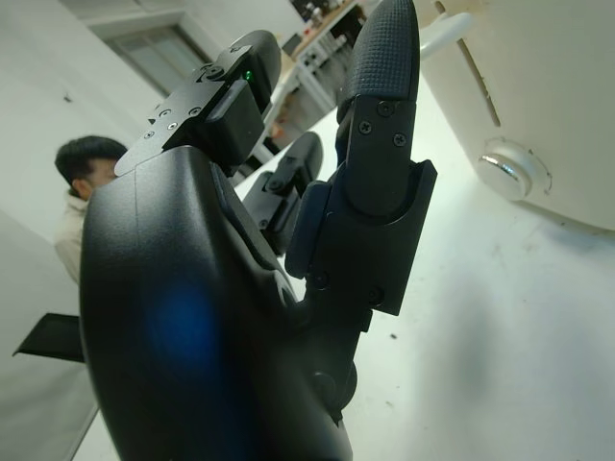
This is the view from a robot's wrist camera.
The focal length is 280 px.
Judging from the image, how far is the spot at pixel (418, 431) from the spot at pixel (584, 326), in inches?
It's about 3.5 inches.
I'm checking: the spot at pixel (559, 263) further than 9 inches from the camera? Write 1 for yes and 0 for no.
0
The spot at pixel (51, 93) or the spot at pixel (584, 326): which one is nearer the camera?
The spot at pixel (584, 326) is closest.
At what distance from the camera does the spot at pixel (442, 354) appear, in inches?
The camera is 6.1 inches from the spot at pixel (442, 354).
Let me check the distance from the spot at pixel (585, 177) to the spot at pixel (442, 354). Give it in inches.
Roughly 4.2 inches in a straight line.
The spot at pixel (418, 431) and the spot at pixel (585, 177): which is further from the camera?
It's the spot at pixel (418, 431).
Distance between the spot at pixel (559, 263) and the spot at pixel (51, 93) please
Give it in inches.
My estimate is 89.7 inches.
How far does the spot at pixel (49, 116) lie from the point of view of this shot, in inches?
It's 61.2 inches away.
